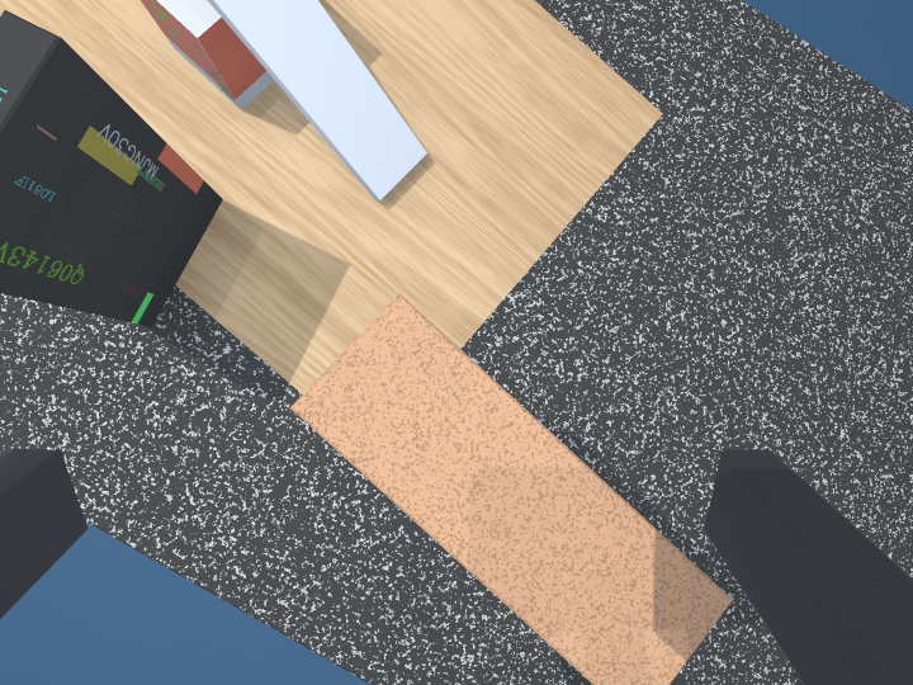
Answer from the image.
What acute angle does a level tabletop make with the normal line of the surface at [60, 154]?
around 0°
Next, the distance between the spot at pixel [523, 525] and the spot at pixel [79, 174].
around 21.5cm
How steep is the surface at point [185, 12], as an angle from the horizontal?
around 0°
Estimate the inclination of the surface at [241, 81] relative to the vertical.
around 0°
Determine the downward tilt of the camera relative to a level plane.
around 83°
